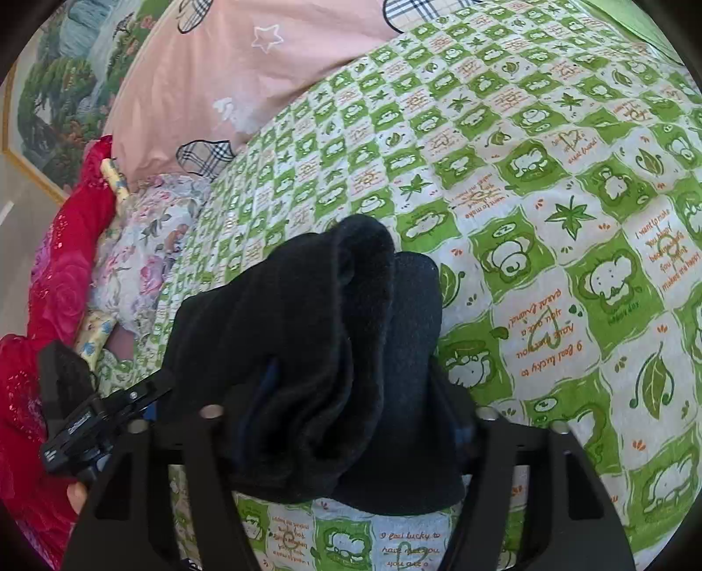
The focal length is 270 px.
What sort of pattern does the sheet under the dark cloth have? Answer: It has a green and white checked pattern with little cartoon animals, leaves, hearts and writing.
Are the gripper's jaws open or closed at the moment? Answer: Open
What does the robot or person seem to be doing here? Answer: Folding a dark piece of clothing
Give the depth of the pants seen at (316, 352) relative to the camera. Answer: 3.7 inches
Seen from the camera, which is farther off, the spot seen at (140, 272) or the point at (297, 194)? Answer: the spot seen at (140, 272)
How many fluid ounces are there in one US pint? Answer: There are 16 US fluid ounces in one US pint.
Can you estimate how far the pants seen at (316, 352) is from the spot seen at (140, 272)? Answer: 23.1 inches
